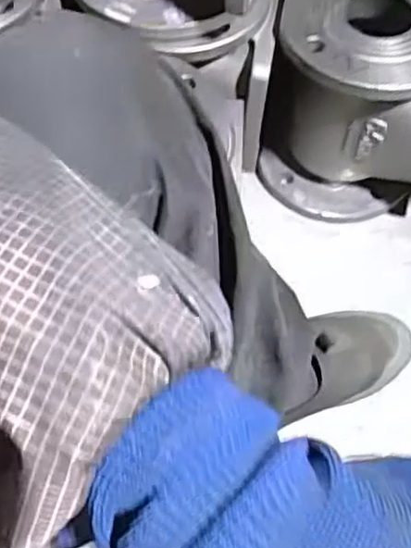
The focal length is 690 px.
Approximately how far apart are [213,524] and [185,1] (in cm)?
57.0

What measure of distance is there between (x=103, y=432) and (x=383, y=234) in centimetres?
66.6

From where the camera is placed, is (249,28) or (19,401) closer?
(19,401)

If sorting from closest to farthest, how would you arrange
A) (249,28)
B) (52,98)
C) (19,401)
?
(19,401), (52,98), (249,28)

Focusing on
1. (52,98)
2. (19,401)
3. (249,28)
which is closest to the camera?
(19,401)

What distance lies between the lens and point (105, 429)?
0.141m

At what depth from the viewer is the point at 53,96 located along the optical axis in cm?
26.0

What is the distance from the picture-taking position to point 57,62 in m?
0.262

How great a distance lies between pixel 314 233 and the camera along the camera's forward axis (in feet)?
2.499

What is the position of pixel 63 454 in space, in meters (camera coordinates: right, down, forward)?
(-0.030, 0.038, 0.139)

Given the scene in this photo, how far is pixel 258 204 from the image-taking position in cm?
74.5

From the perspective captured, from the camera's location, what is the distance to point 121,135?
25.7cm

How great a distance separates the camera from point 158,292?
16.9 centimetres

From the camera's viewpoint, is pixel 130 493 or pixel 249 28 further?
pixel 249 28

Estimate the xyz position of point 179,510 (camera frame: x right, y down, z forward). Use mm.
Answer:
(-6, 52, 148)

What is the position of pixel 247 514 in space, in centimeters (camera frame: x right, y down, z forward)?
(0.9, 5.2, 14.5)

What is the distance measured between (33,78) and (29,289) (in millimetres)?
139

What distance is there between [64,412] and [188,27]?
21.34 inches

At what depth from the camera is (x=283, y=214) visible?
762 mm

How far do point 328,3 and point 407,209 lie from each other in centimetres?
23.5

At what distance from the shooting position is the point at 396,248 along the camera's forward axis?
2.491 ft

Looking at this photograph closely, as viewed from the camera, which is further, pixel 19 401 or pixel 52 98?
pixel 52 98
